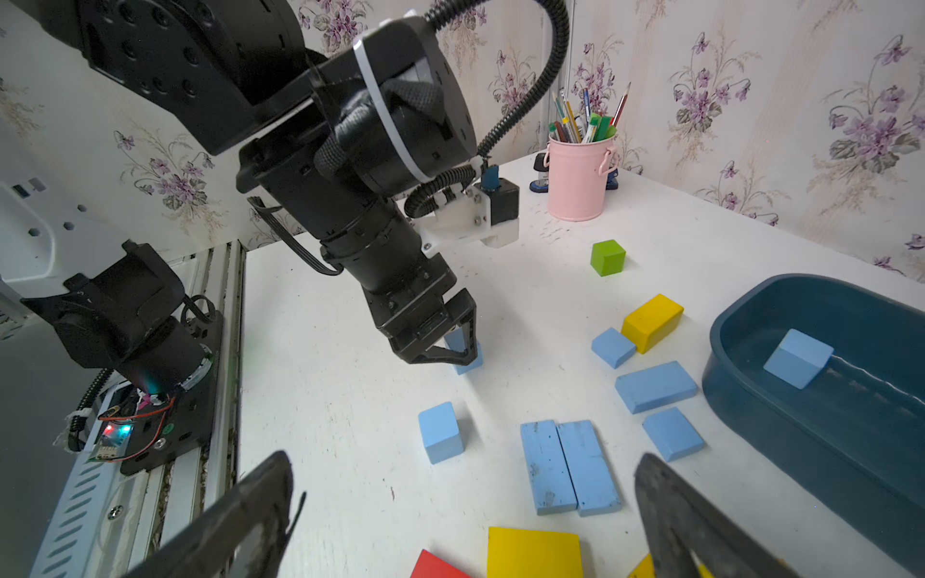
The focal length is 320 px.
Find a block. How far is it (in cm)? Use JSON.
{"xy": [550, 482], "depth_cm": 24.3}
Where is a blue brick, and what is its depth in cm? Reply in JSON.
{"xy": [650, 388], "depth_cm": 29.0}
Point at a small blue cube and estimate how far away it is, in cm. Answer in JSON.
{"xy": [798, 360], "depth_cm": 27.8}
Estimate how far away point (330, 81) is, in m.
0.159
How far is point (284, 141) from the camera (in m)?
0.173
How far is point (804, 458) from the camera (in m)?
0.221
